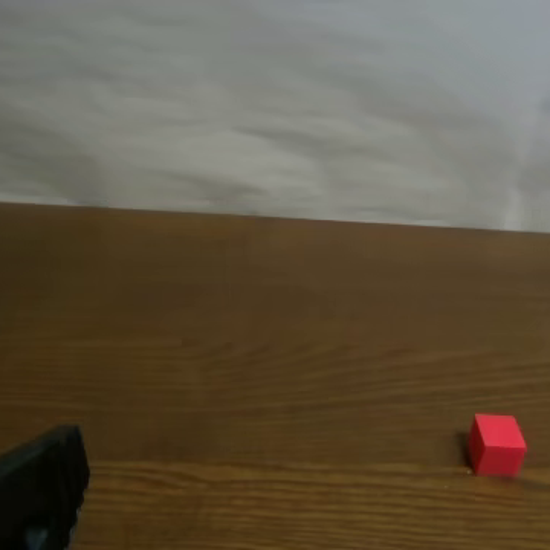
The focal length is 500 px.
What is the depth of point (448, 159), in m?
0.616
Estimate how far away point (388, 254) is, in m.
0.577
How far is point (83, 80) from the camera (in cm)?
55.5
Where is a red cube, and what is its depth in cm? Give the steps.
Position in the image: (497, 443)
Opposite edges: (498, 416), (498, 475)
Span in the image = 475 - 416 = 59 px
Actual span ≈ 3.6 cm
Distance = focal length * actual span / span in the image = 500 * 3.6 / 59 = 30.5 cm
